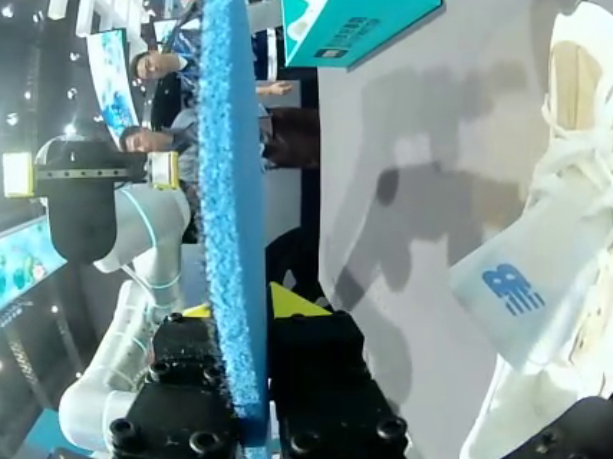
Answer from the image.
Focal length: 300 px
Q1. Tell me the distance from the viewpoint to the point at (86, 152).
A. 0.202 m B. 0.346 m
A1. A.

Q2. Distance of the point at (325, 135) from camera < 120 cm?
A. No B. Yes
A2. B.

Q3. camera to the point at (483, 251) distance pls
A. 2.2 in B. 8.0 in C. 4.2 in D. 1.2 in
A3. C.

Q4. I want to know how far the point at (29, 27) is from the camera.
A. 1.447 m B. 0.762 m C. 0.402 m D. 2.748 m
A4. D.

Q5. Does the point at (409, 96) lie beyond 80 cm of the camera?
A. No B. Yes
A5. A.

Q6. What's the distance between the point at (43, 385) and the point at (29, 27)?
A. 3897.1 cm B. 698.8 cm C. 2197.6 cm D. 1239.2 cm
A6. B.

